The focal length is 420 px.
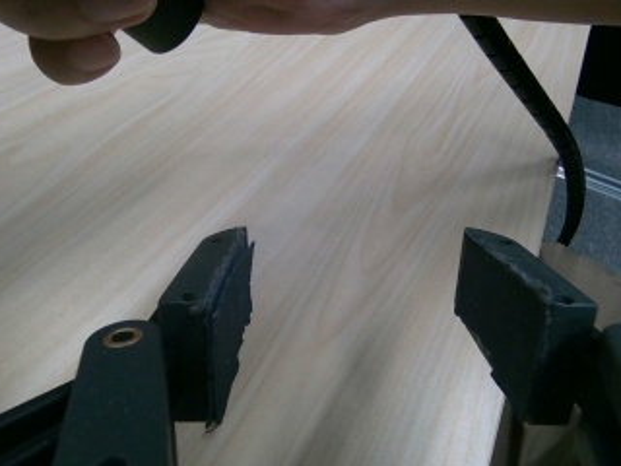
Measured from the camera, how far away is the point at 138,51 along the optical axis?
0.292 metres

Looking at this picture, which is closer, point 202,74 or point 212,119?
point 212,119

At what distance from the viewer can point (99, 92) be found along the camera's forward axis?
0.259 meters

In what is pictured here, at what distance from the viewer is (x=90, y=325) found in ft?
0.533

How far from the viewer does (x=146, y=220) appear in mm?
197

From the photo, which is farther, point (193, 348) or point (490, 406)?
point (490, 406)

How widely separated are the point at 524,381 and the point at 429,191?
0.516 feet

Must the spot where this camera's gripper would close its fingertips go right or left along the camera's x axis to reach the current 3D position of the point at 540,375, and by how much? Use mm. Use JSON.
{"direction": "right", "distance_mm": 29}

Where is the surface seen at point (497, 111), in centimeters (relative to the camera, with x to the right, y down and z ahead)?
(12.4, -8.1, 27.7)

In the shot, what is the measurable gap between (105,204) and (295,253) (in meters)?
0.094

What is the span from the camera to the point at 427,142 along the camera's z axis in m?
0.250

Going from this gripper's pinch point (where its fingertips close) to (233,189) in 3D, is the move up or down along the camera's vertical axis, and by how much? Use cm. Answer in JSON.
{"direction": "up", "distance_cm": 3.0}

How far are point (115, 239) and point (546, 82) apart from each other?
309 mm

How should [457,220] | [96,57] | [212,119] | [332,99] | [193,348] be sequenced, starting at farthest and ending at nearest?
[332,99], [212,119], [457,220], [96,57], [193,348]

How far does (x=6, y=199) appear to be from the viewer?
7.87 inches

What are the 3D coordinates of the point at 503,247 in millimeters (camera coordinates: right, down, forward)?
(43, 3, 92)

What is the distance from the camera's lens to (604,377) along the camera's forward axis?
0.064m

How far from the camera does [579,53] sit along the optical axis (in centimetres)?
34.1

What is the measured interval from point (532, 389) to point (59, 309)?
0.166 meters

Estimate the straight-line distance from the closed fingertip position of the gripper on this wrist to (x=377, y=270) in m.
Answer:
0.077

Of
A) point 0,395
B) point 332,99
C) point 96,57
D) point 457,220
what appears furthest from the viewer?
point 332,99

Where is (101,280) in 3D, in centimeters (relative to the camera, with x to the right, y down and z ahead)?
(-8.6, 2.0, 17.5)

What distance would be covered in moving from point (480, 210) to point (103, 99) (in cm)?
22.6

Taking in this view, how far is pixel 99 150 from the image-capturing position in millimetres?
226

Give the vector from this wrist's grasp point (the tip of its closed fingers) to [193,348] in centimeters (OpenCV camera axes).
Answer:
(-3.1, 1.2, -4.2)

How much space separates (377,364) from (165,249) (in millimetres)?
103

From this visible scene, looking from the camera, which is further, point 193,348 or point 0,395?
point 0,395
